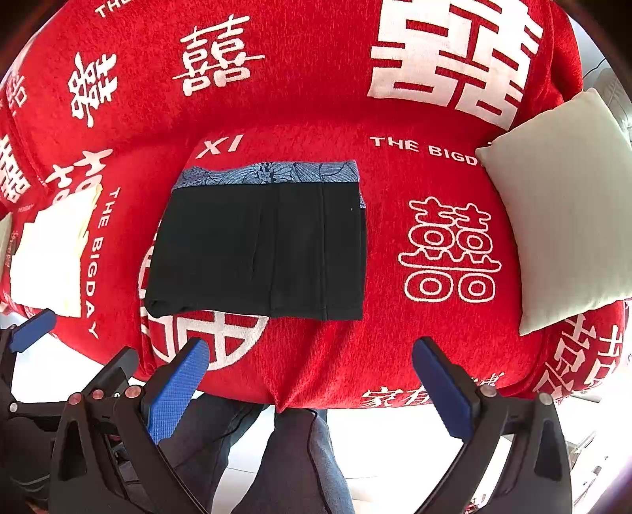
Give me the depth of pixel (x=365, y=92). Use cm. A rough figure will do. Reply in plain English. From the viewpoint of this photo, pixel (x=365, y=92) is 34 centimetres away.
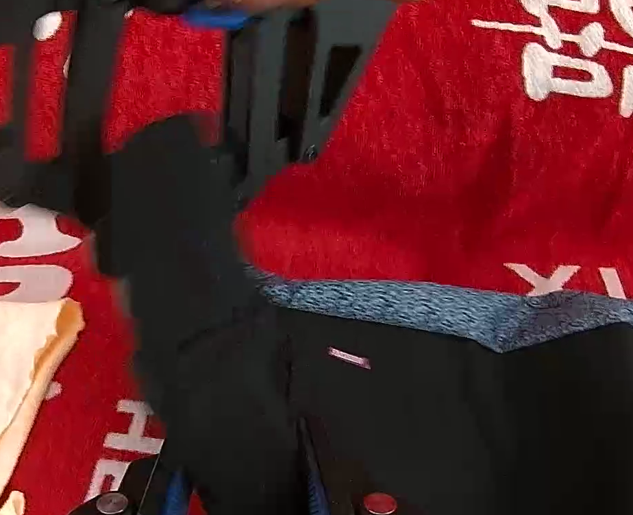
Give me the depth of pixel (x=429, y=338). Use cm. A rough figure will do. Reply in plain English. From the viewpoint of this photo, pixel (x=429, y=338) is 22 centimetres away.
